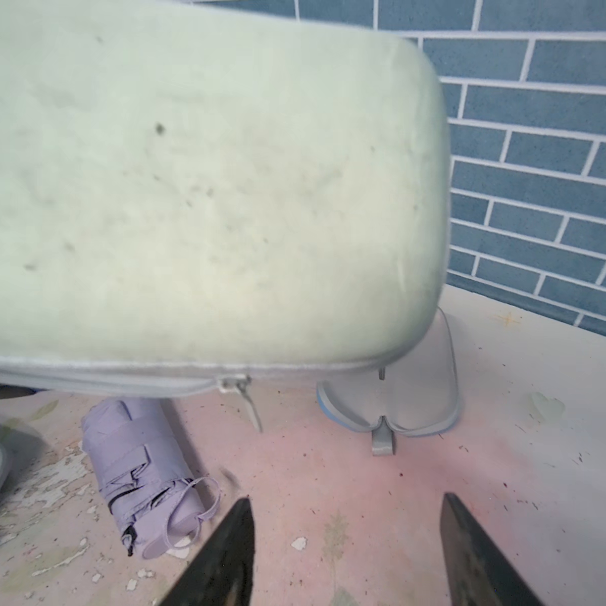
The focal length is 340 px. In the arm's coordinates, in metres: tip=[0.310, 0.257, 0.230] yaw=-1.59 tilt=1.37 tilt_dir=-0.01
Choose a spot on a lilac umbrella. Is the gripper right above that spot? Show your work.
Lilac umbrella: at (142, 472)
Spot straight below the gripper: below the image
Gap right in the image ≈ -0.180 m
Gap up in the image ≈ 0.111 m
Image right, in the arm's axes = (cos(yaw), sin(yaw)) = (cos(-1.59), sin(-1.59)) = (-0.019, -1.000)
Image up, in the arm's axes = (-sin(yaw), cos(yaw)) = (1.000, -0.019)
Move = gap right * image right + gap up * image up = -0.180 * (-0.019, -1.000) + 0.111 * (1.000, -0.019) = (0.114, 0.178) m
New position = tip + move = (0.310, 0.257) + (0.114, 0.178) = (0.424, 0.435) m
Length of the move = sqrt(0.114^2 + 0.178^2) = 0.211 m
Lined up (within 0.02 m)? 0.211 >= 0.02, so no
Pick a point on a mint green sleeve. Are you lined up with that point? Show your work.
Mint green sleeve: at (142, 183)
Spot straight below the gripper: below the image
Gap right in the image ≈ -0.044 m
Gap up in the image ≈ 0.033 m
Image right, in the arm's axes = (cos(yaw), sin(yaw)) = (cos(-1.59), sin(-1.59)) = (-0.019, -1.000)
Image up, in the arm's axes = (-sin(yaw), cos(yaw)) = (1.000, -0.019)
Move = gap right * image right + gap up * image up = -0.044 * (-0.019, -1.000) + 0.033 * (1.000, -0.019) = (0.034, 0.043) m
New position = tip + move = (0.310, 0.257) + (0.034, 0.043) = (0.344, 0.300) m
Length of the move = sqrt(0.034^2 + 0.043^2) = 0.055 m
Lined up (within 0.02 m)? 0.055 >= 0.02, so no
